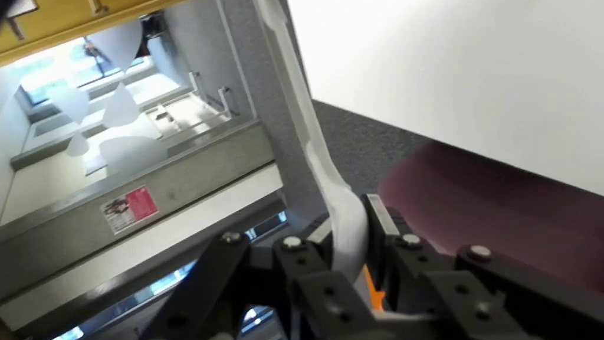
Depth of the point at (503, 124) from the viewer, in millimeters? 575 millimeters
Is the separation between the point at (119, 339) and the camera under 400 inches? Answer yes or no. yes
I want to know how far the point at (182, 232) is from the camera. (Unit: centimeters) 389.0 centimeters
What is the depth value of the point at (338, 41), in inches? 32.6 inches
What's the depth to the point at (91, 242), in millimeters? 3504 millimeters
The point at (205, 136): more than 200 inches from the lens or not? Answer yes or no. no
